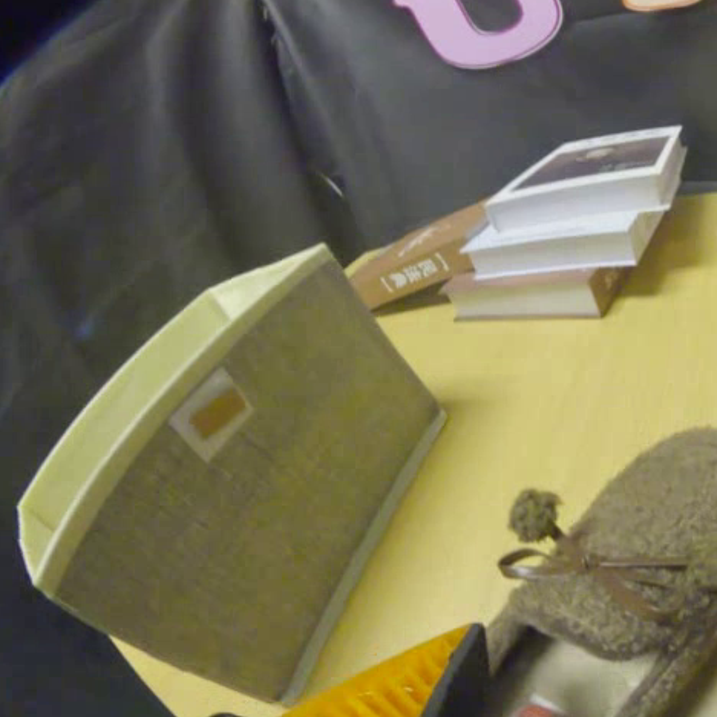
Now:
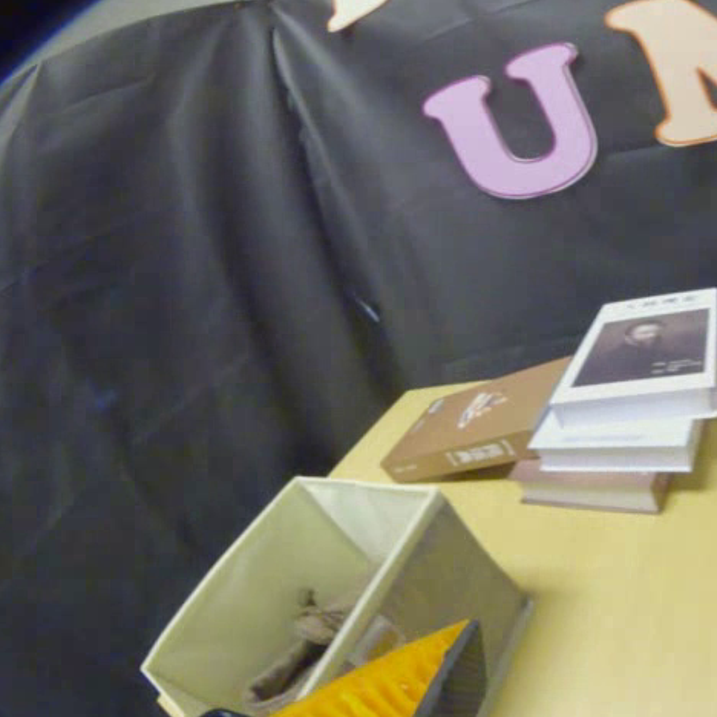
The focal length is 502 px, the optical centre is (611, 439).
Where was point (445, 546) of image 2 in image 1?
[325, 308]
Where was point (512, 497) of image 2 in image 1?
[446, 316]
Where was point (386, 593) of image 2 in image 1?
[233, 345]
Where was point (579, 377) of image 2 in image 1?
[521, 184]
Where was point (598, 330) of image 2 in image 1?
[551, 158]
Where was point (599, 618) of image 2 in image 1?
[520, 423]
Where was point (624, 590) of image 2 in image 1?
[552, 393]
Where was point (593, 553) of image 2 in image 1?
[523, 360]
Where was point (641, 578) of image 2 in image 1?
[573, 379]
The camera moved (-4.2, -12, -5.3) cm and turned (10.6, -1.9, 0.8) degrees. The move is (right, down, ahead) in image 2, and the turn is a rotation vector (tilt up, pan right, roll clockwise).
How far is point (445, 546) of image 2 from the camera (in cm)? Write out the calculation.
Match in image 1: (325, 308)
Lens distortion: too large to triangulate
Depth ≈ 31.8 cm
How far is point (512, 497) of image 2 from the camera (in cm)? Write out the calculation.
Match in image 1: (446, 316)
Lens distortion: too large to triangulate
Depth ≈ 55.6 cm
